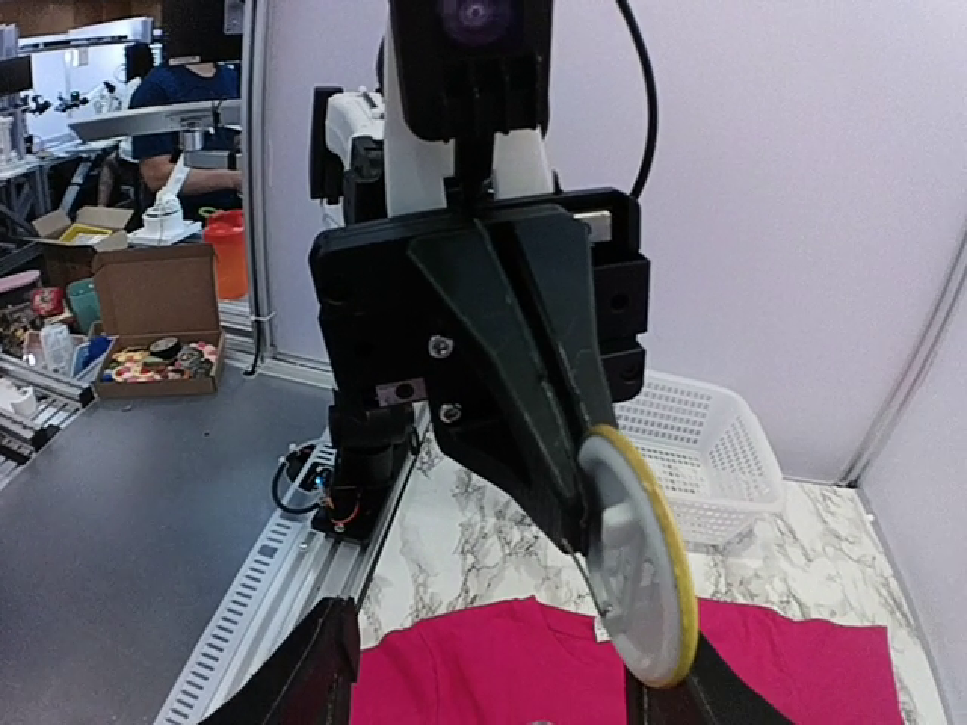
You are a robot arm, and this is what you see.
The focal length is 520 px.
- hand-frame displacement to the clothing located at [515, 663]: right 4.1 centimeters, down 34.7 centimeters and forward 19.5 centimeters
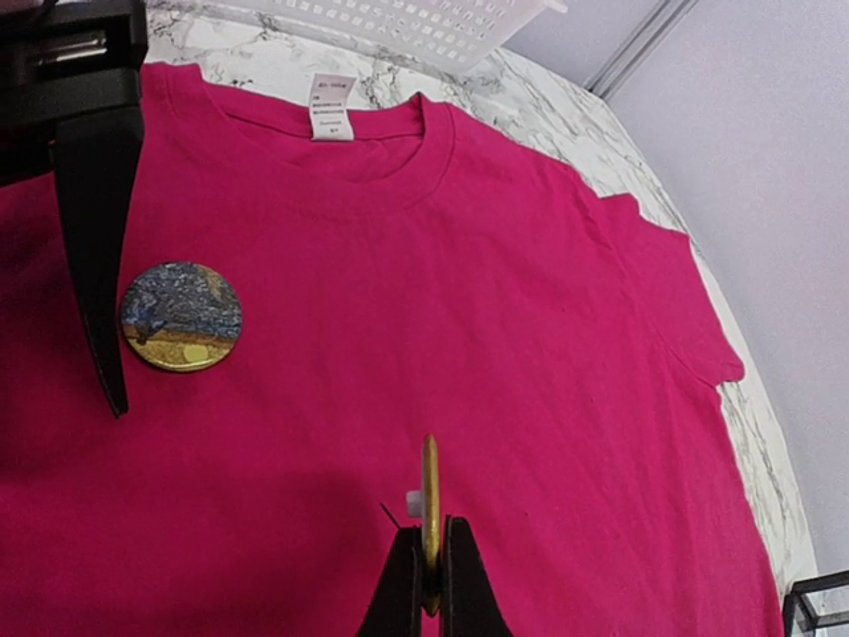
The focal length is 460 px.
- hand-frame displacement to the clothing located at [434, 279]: right 0.9 centimeters, up 0.9 centimeters and forward 13.8 centimeters
